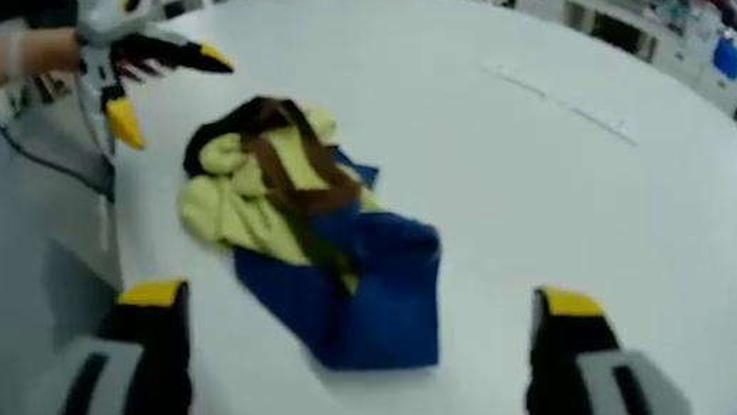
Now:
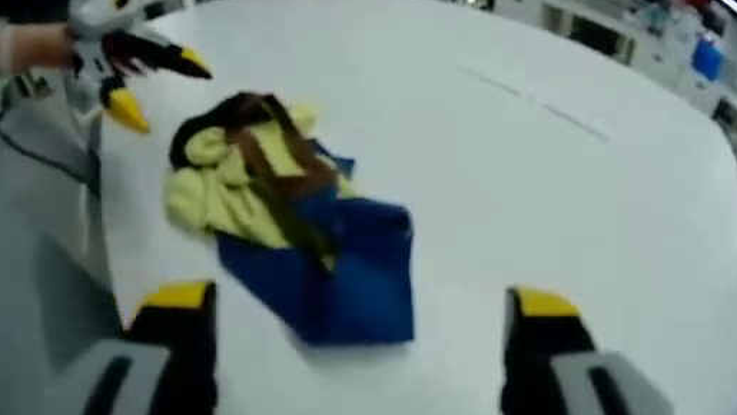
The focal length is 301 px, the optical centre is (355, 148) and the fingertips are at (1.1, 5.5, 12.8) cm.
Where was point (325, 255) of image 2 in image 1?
[347, 275]
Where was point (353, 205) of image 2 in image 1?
[377, 221]
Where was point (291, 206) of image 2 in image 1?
[311, 221]
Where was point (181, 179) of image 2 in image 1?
[195, 188]
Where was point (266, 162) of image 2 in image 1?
[285, 173]
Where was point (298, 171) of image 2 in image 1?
[318, 183]
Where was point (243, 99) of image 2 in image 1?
[260, 104]
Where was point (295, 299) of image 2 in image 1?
[315, 321]
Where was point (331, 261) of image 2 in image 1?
[353, 282]
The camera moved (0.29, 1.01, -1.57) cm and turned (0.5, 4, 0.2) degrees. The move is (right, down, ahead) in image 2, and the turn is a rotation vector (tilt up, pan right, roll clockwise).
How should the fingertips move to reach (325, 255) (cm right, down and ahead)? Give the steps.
In image 1: (347, 275)
Lens distortion: too large to triangulate
Estimated depth ≈ 19.6 cm
Right of the camera ≈ -2.0 cm
Down from the camera ≈ 7.3 cm
From the fingertips = (right, down, depth) − fingertips = (-2.0, 7.3, 19.6) − (1.1, 5.5, 12.8) = (-3.1, 1.8, 6.8) cm
If I closed now, would that point be between the fingertips? no
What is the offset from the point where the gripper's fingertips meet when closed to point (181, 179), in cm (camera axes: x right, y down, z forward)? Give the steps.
In image 1: (195, 188)
Lens distortion: too large to triangulate
Estimated depth ≈ 25.0 cm
Right of the camera ≈ -16.5 cm
Down from the camera ≈ 2.9 cm
From the fingertips = (right, down, depth) − fingertips = (-16.5, 2.9, 25.0) − (1.1, 5.5, 12.8) = (-17.6, -2.6, 12.2) cm
If I closed now, would that point be between the fingertips? no
